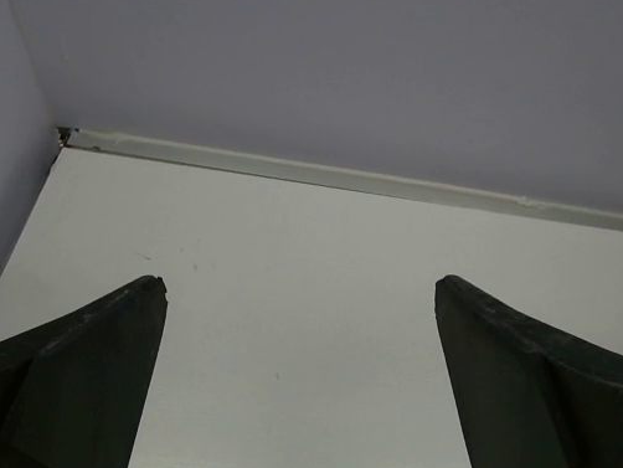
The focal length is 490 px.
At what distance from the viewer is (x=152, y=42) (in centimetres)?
50.7

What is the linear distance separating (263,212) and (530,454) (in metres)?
0.500

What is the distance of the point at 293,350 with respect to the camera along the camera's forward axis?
18.96 inches

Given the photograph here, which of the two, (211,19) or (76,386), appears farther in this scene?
(211,19)

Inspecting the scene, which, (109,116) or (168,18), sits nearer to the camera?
(168,18)

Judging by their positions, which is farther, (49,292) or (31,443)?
(49,292)

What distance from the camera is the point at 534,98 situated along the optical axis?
528 mm

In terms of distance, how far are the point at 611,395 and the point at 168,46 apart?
0.534 meters

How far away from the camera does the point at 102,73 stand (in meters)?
0.544

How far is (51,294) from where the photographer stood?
477 mm

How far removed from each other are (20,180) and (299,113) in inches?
12.81

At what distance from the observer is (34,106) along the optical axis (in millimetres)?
560

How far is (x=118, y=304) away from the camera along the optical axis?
117 mm

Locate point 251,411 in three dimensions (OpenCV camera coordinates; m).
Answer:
(-0.055, 0.162, 0.443)

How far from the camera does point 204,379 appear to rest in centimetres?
45.3

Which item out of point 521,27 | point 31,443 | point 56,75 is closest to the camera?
point 31,443

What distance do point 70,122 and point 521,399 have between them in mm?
643

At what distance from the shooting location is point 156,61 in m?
0.526

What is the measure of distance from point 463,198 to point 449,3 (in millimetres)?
268

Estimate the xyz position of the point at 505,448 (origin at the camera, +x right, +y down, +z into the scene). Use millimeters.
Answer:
(39, 43, 96)

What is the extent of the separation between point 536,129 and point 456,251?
0.560ft

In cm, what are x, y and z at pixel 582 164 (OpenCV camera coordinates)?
(34.3, -8.8, 60.4)

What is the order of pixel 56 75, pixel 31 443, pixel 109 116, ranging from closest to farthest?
pixel 31 443 < pixel 56 75 < pixel 109 116
